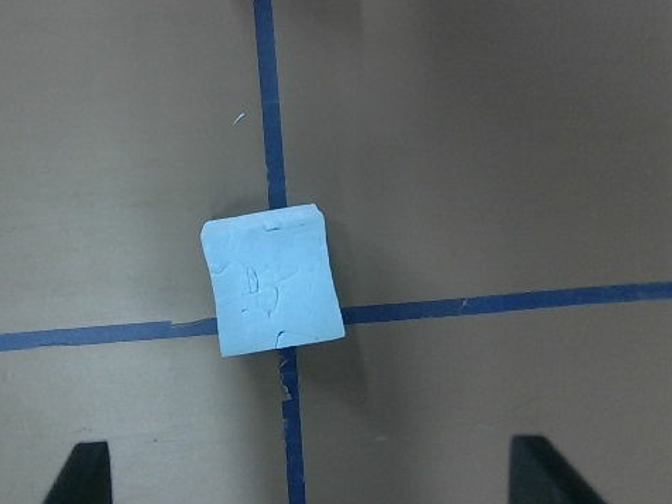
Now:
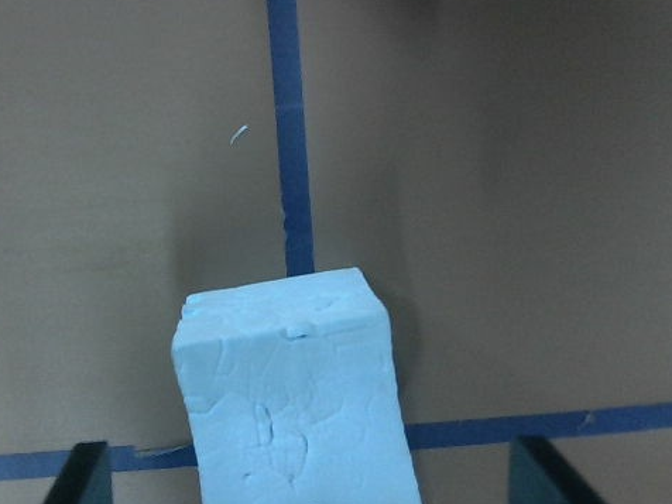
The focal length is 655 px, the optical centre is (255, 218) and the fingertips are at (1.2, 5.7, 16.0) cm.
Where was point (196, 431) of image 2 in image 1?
[215, 283]
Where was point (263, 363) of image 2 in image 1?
[252, 244]
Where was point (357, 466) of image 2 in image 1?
[307, 305]
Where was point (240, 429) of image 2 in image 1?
[240, 283]
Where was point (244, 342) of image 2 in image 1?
[242, 232]
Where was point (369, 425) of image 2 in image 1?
[313, 281]
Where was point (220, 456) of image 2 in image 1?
[229, 299]
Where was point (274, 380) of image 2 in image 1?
[258, 254]
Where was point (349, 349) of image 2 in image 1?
[301, 236]
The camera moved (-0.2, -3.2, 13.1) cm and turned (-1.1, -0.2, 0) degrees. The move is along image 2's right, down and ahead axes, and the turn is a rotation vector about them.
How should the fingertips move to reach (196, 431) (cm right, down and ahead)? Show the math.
Match in image 1: (215, 283)
Lens distortion: small
Corrected for the turn = (215, 283) rotated by (1.1, 0.2, 0) degrees = (217, 270)
Disparity in y = 270 − 431 = -161 px
Pixels from centre = 270 − 218 = 52 px
Depth = (focal length × move down − pixels from centre × move ahead) ÷ disparity = (655 × (-3.2) − 52 × 13.1) ÷ (-161) = (-2096 − 681.2) ÷ (-161) = -2777.2 ÷ (-161) = 17.2 cm
Right of the camera = (x − centre x) × depth ÷ focal length = (196 − 255) × 17.2 ÷ 655 = -1.5 cm
Down from the camera = (y − centre y) × depth ÷ focal length = (431 − 218) × 17.2 ÷ 655 = 5.6 cm
From the fingertips = (right, down, depth) − fingertips = (-1.5, 5.6, 17.2) − (1.2, 5.7, 16.0) = (-2.7, -0.1, 1.2) cm
Between the fingers? maybe
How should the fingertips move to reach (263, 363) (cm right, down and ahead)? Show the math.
Match in image 1: (252, 244)
Lens distortion: small
Corrected for the turn = (252, 244) rotated by (1.1, 0.2, 0) degrees = (254, 231)
Disparity in y = 231 − 363 = -132 px
Pixels from centre = 231 − 218 = 13 px
Depth = (focal length × move down − pixels from centre × move ahead) ÷ disparity = (655 × (-3.2) − 13 × 13.1) ÷ (-132) = (-2096 − 170.3) ÷ (-132) = -2266.3 ÷ (-132) = 17.2 cm
Right of the camera = (x − centre x) × depth ÷ focal length = (263 − 255) × 17.2 ÷ 655 = 0.2 cm
Down from the camera = (y − centre y) × depth ÷ focal length = (363 − 218) × 17.2 ÷ 655 = 3.8 cm
From the fingertips = (right, down, depth) − fingertips = (0.2, 3.8, 17.2) − (1.2, 5.7, 16.0) = (-1.0, -1.9, 1.2) cm
Between the fingers? no
